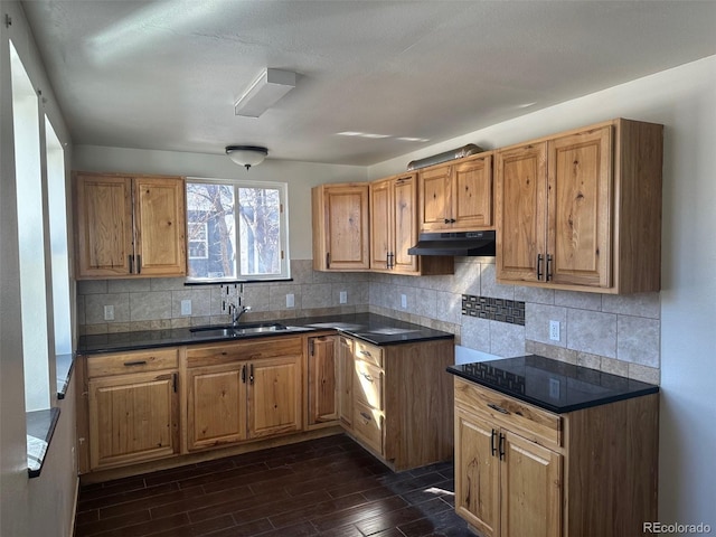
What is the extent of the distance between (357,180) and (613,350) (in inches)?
119

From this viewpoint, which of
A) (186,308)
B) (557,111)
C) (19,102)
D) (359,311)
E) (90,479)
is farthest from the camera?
(359,311)

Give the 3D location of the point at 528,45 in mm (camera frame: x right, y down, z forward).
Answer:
(691, -904, 1974)

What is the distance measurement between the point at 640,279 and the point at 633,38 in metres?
1.04

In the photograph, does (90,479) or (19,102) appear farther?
(90,479)

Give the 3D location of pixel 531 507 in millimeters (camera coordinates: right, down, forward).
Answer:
(804, 1104, 2252)

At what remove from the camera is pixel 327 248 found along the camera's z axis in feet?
14.4

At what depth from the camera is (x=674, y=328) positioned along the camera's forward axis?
2293 millimetres

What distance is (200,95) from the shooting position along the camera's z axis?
2.58m

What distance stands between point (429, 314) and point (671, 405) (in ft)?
6.45

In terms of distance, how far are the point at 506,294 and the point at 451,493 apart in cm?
133

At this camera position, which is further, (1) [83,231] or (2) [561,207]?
(1) [83,231]

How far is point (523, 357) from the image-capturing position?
9.79 feet

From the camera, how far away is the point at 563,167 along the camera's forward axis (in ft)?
7.95

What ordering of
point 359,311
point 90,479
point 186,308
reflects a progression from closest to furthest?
point 90,479 < point 186,308 < point 359,311

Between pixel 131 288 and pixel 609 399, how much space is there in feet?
11.2

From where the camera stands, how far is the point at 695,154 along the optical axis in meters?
2.21

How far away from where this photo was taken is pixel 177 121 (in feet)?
10.2

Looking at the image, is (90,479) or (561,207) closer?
(561,207)

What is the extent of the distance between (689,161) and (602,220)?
47cm

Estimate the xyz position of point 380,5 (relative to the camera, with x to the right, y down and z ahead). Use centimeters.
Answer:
(8, -88, 162)

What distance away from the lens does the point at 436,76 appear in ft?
7.63

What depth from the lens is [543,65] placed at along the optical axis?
86.7 inches
